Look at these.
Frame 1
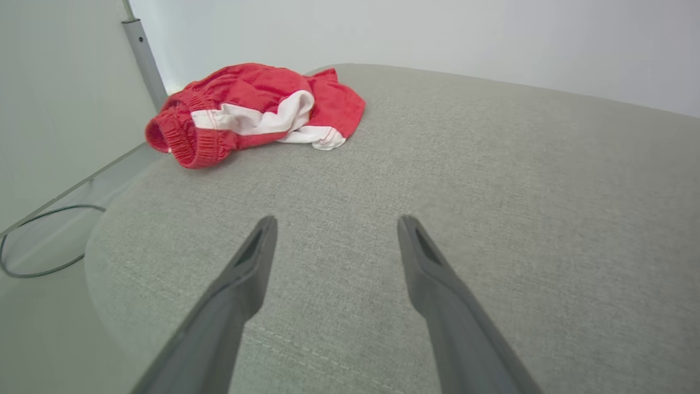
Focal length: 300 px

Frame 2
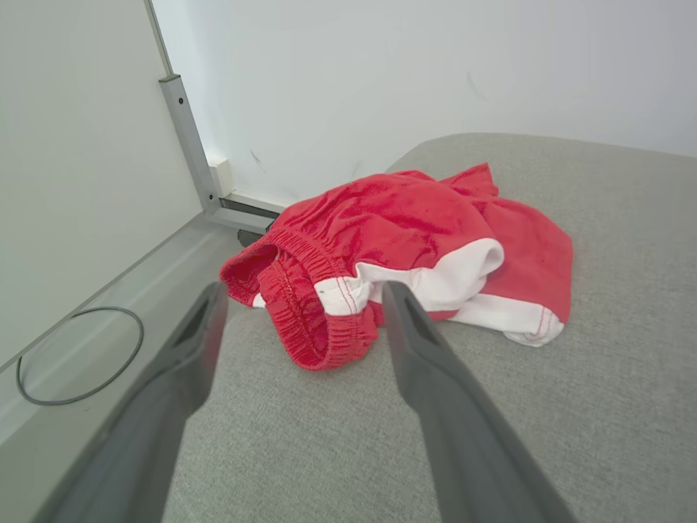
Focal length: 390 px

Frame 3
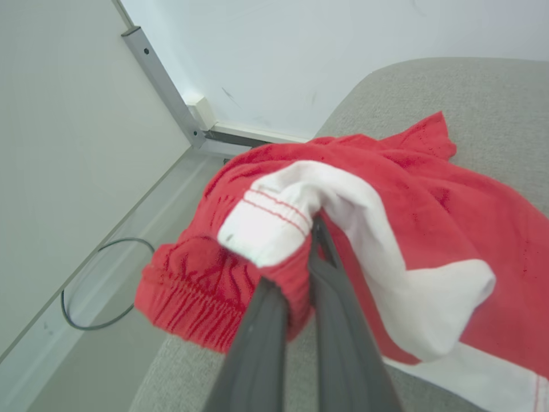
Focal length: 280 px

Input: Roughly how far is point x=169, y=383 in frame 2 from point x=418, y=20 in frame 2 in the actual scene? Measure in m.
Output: 0.624
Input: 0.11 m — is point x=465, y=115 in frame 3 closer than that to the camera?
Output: no
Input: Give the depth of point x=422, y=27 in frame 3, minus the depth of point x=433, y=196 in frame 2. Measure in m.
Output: 0.096
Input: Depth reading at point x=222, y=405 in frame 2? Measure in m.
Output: 0.222
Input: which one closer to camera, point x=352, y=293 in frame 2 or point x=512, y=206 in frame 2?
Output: point x=352, y=293 in frame 2
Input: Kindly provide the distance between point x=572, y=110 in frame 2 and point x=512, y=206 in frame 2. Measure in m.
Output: 0.342
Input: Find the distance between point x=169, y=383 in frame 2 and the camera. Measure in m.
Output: 0.072
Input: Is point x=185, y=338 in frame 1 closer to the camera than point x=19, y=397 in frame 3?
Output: yes
